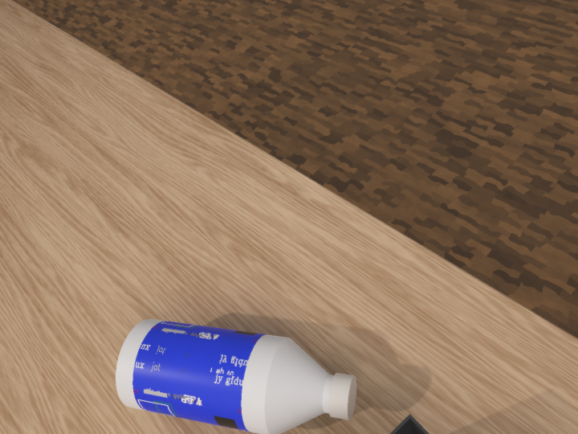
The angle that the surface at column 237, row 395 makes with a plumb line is 56°.
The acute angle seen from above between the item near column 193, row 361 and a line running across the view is 14°.
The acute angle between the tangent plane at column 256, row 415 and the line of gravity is 35°.
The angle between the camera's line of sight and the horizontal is 51°.
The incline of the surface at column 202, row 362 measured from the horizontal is 5°.
